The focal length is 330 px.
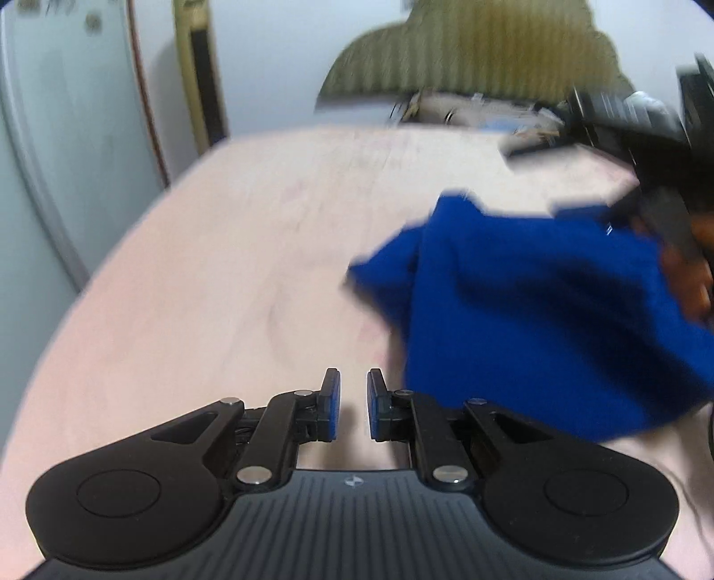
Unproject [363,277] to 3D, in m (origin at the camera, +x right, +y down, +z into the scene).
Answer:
(0.007, -0.017, 0.249)

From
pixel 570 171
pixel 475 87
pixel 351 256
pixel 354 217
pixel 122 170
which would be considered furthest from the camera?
pixel 475 87

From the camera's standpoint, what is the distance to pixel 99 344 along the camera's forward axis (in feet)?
0.749

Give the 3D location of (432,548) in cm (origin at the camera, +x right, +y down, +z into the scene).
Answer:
(1.2, 3.9, 4.1)

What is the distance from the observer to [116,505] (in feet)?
0.135

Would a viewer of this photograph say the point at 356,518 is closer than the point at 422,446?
Yes

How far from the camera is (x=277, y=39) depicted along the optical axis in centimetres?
100.4

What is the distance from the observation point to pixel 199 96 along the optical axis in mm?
888

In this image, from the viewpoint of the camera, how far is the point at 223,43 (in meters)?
0.956

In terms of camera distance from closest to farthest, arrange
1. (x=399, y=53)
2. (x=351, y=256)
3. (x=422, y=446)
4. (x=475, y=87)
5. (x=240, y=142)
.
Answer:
(x=422, y=446) → (x=351, y=256) → (x=240, y=142) → (x=399, y=53) → (x=475, y=87)

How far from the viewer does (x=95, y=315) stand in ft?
0.835

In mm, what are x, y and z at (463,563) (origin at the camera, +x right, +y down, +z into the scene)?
(16, 39, 36)

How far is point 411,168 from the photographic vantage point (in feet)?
1.498

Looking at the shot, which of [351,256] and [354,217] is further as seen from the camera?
[354,217]

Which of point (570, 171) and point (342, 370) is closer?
point (342, 370)

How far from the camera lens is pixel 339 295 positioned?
26.5cm

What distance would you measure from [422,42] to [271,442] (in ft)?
5.039

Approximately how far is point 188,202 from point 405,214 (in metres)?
0.293

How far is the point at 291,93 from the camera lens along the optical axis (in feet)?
3.847

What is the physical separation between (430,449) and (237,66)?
1.448 meters

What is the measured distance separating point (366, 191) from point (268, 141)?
323mm

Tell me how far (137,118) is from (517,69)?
1715 mm

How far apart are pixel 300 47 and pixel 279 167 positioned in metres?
0.992
